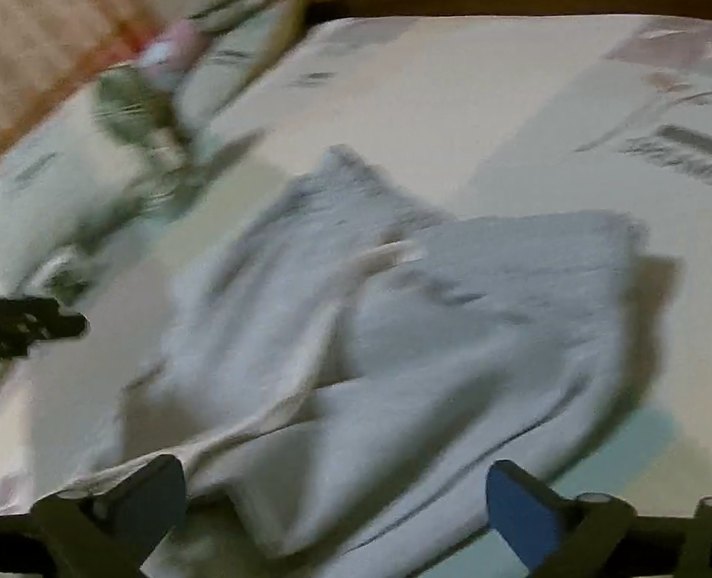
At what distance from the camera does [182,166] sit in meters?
0.706

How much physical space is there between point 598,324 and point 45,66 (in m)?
2.462

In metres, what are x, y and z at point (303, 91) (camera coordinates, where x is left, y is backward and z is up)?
(0.069, -0.742, 0.270)

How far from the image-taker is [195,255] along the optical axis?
0.568 meters

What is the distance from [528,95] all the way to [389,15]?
1.477 ft

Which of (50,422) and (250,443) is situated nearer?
(250,443)

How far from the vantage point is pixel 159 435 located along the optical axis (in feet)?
1.238

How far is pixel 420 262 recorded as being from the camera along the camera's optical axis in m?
0.309

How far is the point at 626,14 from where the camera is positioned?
0.436 m

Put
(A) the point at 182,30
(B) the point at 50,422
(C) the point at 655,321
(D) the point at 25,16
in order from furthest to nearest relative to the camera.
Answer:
1. (D) the point at 25,16
2. (A) the point at 182,30
3. (B) the point at 50,422
4. (C) the point at 655,321

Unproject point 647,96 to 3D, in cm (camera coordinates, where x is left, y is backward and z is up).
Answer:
(-19.8, -33.8, 13.5)

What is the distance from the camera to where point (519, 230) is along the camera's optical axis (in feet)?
0.878

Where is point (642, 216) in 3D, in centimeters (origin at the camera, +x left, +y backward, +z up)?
(-15.3, -27.6, 4.1)

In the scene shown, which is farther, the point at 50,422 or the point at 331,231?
the point at 50,422

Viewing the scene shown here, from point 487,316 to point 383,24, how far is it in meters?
0.636

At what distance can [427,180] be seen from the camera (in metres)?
0.420

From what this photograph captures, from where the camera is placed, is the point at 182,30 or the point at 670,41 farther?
the point at 182,30

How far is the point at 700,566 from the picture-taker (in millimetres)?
61

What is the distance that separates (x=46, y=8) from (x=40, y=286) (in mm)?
1921

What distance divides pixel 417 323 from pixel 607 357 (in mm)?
103

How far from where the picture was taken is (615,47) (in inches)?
16.06

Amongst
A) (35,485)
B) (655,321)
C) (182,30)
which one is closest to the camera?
(655,321)

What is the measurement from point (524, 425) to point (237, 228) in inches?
15.67
